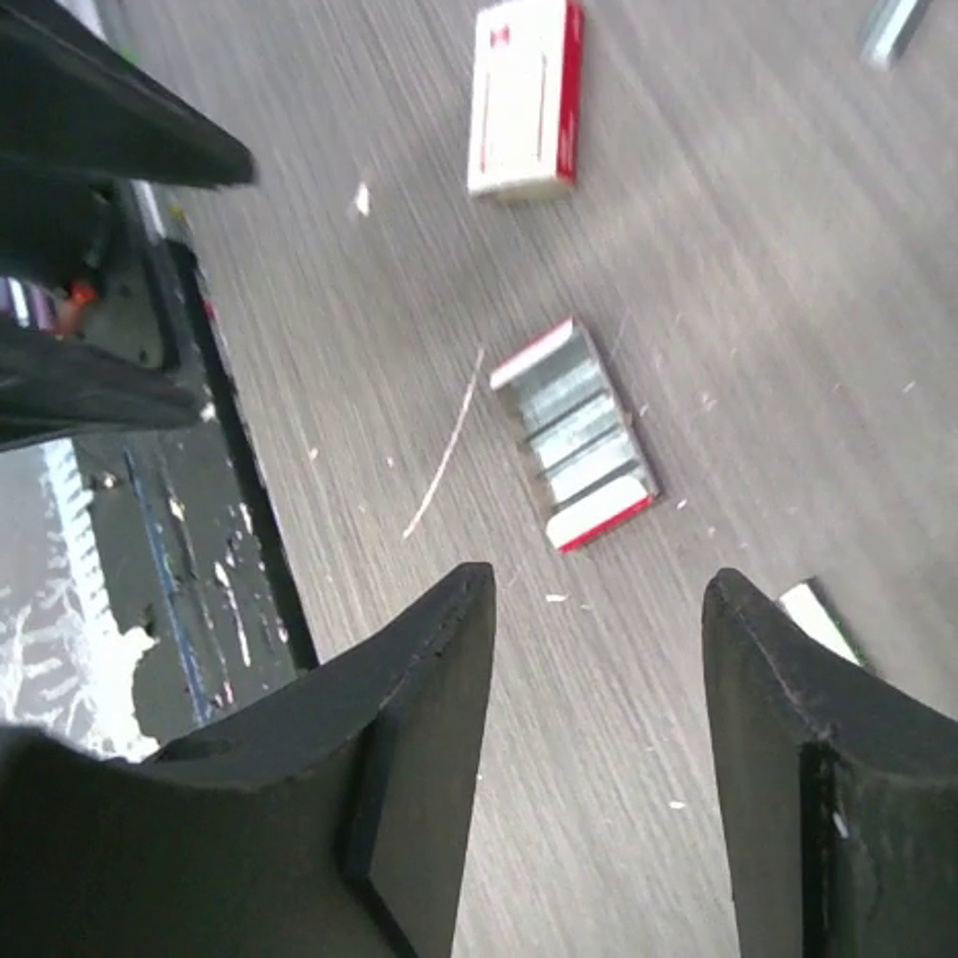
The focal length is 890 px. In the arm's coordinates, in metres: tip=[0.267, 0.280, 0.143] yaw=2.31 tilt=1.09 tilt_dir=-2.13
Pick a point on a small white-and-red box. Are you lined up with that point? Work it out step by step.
Small white-and-red box: at (534, 25)
Where the gripper would land, going straight down: (805, 595)
Offset right in the image ≈ -0.085 m
Offset up in the image ≈ 0.205 m
Image right, in the arm's axes = (cos(yaw), sin(yaw)) = (cos(2.31), sin(2.31)) = (-0.674, 0.739)
Image up, in the arm's axes = (-sin(yaw), cos(yaw)) = (-0.739, -0.674)
Move = offset right × image right + offset up × image up = -0.085 × (-0.674, 0.739) + 0.205 × (-0.739, -0.674) = (-0.094, -0.201) m
New position = tip + move = (0.267, 0.280) + (-0.094, -0.201) = (0.173, 0.079) m
Distance to move = √((-0.094)² + (-0.201)²) = 0.222 m
Lined up (within 0.02 m)? 0.222 ≥ 0.02, so no
